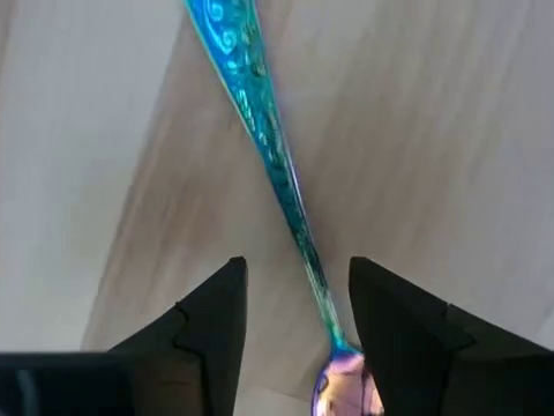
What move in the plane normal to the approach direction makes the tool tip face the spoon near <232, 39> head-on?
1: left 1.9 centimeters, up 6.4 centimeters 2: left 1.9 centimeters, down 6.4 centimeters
1
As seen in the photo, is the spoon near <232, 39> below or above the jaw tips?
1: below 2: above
2
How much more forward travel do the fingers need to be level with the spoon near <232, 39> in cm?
1.2 centimeters
